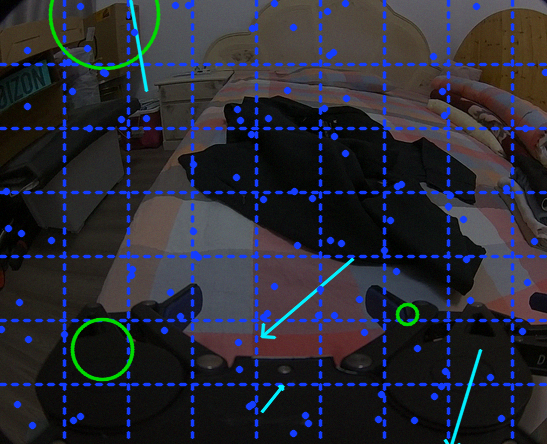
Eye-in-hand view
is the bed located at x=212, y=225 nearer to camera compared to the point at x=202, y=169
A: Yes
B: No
A
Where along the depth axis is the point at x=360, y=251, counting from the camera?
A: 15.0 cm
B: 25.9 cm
B
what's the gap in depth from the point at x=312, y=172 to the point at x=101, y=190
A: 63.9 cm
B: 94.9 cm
A
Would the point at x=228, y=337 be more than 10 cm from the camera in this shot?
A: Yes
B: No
A
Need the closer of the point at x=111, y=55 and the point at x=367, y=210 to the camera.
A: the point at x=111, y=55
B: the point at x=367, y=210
B
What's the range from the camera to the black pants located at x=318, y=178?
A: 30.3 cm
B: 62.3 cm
A
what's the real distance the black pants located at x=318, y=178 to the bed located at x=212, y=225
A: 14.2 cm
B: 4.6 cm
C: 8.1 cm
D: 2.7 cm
A
